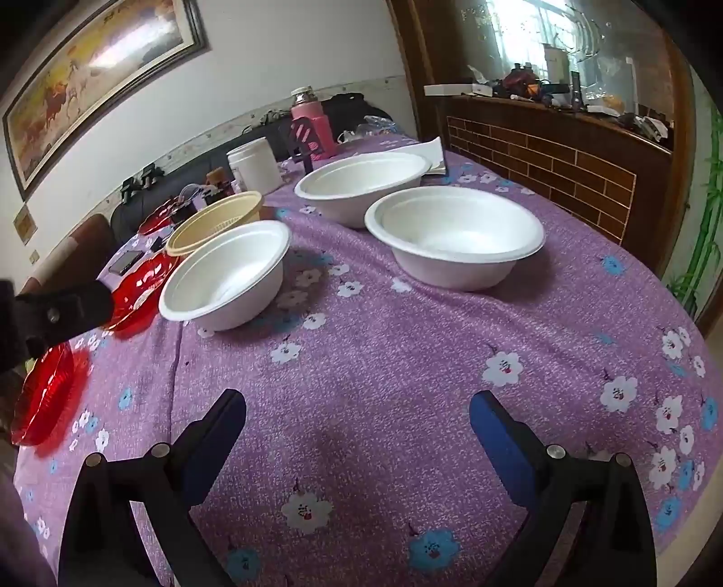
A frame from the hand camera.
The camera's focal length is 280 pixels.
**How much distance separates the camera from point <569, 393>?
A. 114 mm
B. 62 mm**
A.

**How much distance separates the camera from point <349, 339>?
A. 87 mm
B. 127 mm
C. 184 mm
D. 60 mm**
C.

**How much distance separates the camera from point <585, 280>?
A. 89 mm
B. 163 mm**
B.

